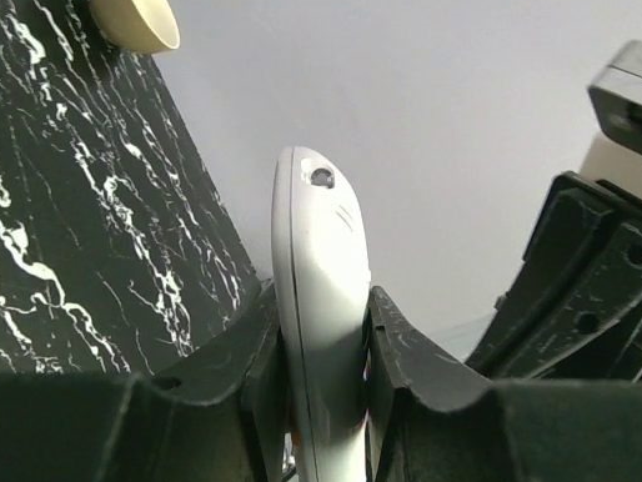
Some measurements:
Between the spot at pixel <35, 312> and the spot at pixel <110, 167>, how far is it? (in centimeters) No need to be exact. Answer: roughly 19cm
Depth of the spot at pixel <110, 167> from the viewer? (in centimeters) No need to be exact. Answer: roughly 48cm
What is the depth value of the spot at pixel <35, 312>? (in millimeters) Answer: roughly 330mm
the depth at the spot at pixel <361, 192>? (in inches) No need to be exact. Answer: roughly 31in
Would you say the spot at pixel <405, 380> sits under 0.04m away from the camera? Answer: nope
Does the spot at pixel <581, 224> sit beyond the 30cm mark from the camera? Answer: nope
